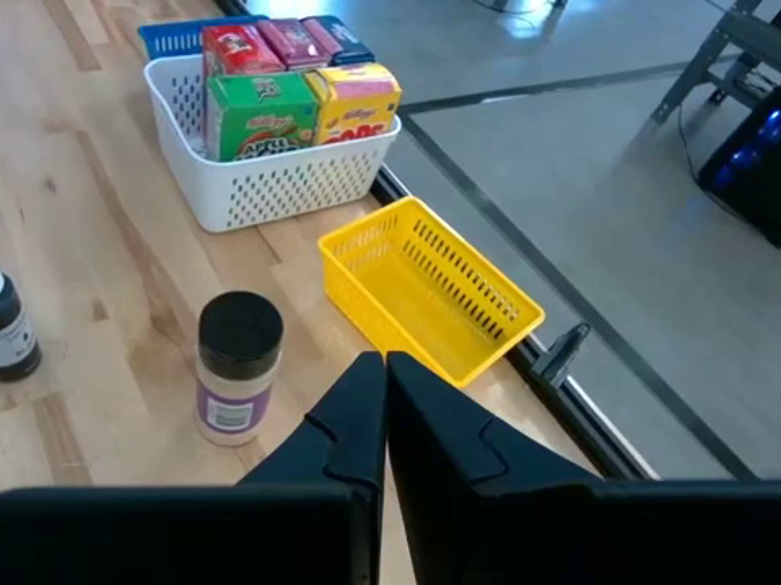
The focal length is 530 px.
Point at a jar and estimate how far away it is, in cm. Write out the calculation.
Position in the image: (241, 324)
Endpoints: (196, 366), (276, 370)
Size in pixels = √((276 − 196)² + (370 − 366)²) = 80 px
Actual size ≈ 4.4 cm
Distance from the camera = focal length × actual size ÷ size in pixels = 530 × 4.4 ÷ 80 = 29.1 cm
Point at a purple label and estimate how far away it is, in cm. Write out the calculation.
Position in the image: (230, 416)
Endpoints: (197, 406), (264, 411)
Size in pixels = √((264 − 197)² + (411 − 406)²) = 67 px
Actual size ≈ 4.0 cm
Distance from the camera = focal length × actual size ÷ size in pixels = 530 × 4.0 ÷ 67 = 31.6 cm
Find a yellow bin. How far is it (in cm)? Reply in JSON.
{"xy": [436, 307], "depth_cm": 45.5}
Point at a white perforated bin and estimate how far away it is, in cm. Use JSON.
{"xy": [253, 192], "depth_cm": 42.5}
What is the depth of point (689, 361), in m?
1.66
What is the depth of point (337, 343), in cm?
41.6
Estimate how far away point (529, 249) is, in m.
1.83
